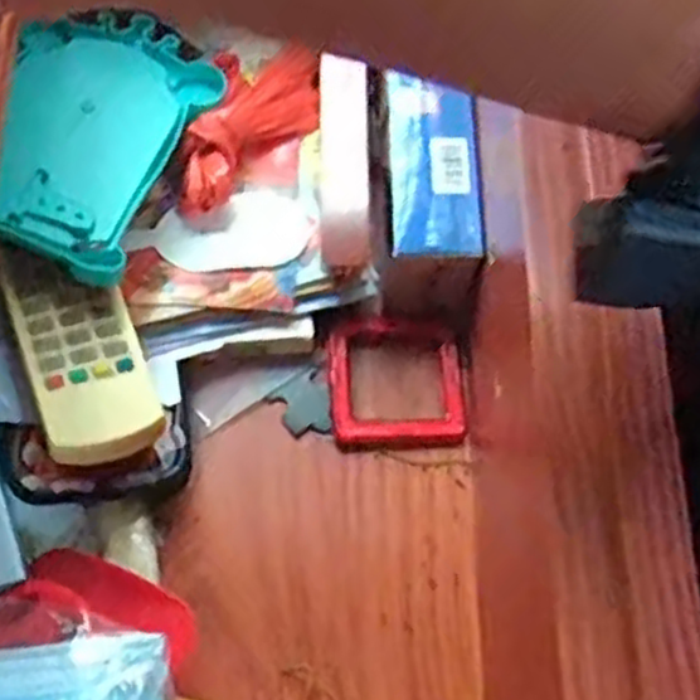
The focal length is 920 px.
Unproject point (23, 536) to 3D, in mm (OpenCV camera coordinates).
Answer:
(-147, 84, 394)

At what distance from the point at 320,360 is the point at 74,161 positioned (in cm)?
14.3

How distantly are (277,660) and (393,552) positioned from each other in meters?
0.070

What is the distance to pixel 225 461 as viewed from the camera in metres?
0.422

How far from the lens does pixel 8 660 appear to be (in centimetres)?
31.8

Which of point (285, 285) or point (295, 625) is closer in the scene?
point (295, 625)

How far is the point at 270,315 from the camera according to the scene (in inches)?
17.18

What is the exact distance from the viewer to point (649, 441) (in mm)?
304

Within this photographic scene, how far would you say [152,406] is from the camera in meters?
0.377

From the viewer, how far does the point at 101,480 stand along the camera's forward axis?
1.260ft

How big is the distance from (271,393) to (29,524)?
128 millimetres

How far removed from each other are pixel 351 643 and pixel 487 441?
0.370 feet

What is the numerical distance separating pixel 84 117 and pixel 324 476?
0.195 m

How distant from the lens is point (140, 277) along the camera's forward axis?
431 millimetres

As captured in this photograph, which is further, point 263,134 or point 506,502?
point 263,134

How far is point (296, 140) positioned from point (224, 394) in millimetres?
128

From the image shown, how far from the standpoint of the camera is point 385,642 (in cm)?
39.0

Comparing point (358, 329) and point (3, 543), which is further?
point (358, 329)

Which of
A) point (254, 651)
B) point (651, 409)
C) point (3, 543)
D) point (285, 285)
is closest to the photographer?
point (651, 409)

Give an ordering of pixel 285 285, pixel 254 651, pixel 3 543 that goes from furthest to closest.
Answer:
pixel 285 285
pixel 254 651
pixel 3 543

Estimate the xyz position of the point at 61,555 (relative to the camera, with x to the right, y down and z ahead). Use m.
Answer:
(-0.126, 0.090, 0.383)

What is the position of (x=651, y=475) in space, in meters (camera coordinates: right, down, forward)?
(0.094, 0.041, 0.301)

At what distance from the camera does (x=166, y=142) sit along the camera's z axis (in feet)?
1.425
